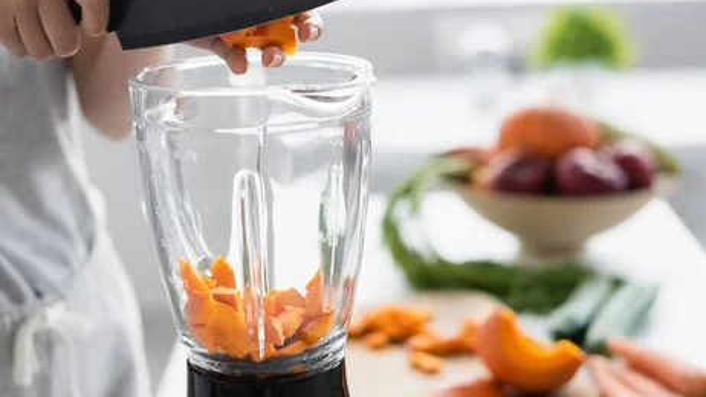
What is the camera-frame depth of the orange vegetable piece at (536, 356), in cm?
88.7
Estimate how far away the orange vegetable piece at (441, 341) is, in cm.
100.0
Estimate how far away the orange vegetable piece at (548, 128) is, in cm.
127.6
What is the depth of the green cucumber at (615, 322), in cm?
104.9
